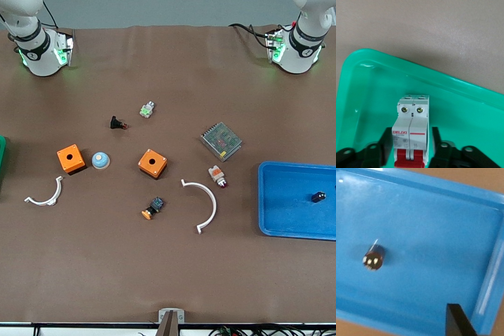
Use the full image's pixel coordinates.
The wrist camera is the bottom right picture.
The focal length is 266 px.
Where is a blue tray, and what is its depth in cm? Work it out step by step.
Position in the image: (437, 257)
Edges: (386, 332), (426, 175)
Size in pixels = √((426 − 386)² + (332 − 175)²) = 162 px
Real size ≈ 26.3 cm
Distance = focal length × real size ÷ size in pixels = 266 × 26.3 ÷ 162 = 43.2 cm
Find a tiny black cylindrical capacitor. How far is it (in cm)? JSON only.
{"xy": [373, 258], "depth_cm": 40.2}
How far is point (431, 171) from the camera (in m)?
0.42
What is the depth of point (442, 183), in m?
0.39
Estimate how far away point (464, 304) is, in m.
0.45
